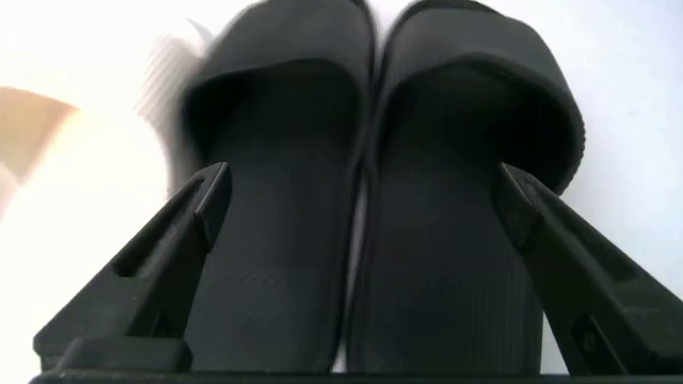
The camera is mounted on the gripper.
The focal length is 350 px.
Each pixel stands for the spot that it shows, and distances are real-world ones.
Prompt: how far apart the point at [146, 177] and the point at [662, 333]
Response: The distance is about 19.9 centimeters.

Prompt: How far do you reckon the point at [365, 104] is from the point at [649, 130]?
Response: 18.9 centimeters

Prompt: In terms of distance to the camera, which is greater: the point at [509, 204] or the point at [146, 177]?
Response: the point at [146, 177]

Prompt: Depth to the point at [649, 130], please.
Response: It's roughly 21.7 centimeters from the lens.

Prompt: depth from camera for the point at [402, 146]
Response: 18.3 centimeters.

Prompt: Which sits in front relative to the camera, the point at [367, 132] or the point at [662, 333]?
Response: I'd say the point at [662, 333].

Prompt: Quick one: depth of the point at [365, 104]?
Response: 17.2 centimeters.

Prompt: Could you tell me how far apart the point at [367, 132] and the point at [402, 146] really are?
Response: ~2.0 centimeters

